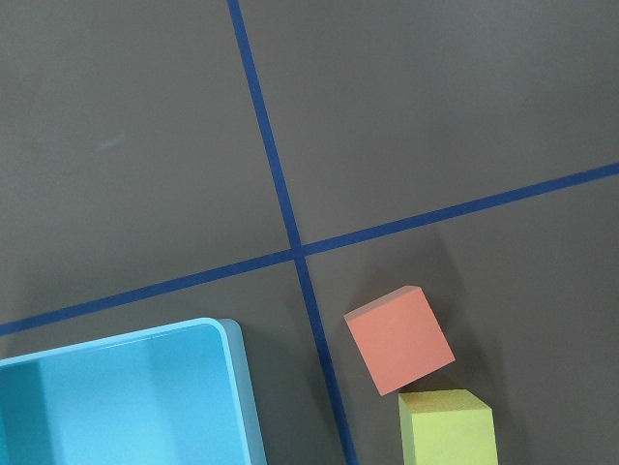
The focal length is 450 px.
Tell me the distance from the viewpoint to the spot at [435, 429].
33.4 cm.
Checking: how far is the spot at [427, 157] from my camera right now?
41.2 cm.
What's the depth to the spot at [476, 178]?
40.9 cm.
